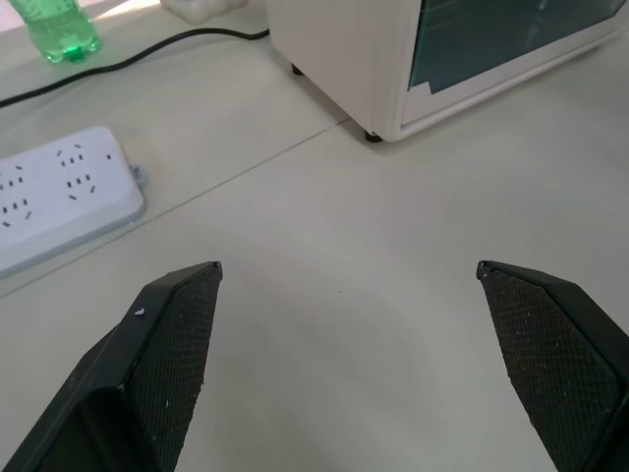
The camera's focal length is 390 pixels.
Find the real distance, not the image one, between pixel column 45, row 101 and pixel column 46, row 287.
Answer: 22.1 cm
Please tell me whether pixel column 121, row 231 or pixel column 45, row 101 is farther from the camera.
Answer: Pixel column 45, row 101
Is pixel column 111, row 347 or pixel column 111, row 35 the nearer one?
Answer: Pixel column 111, row 347
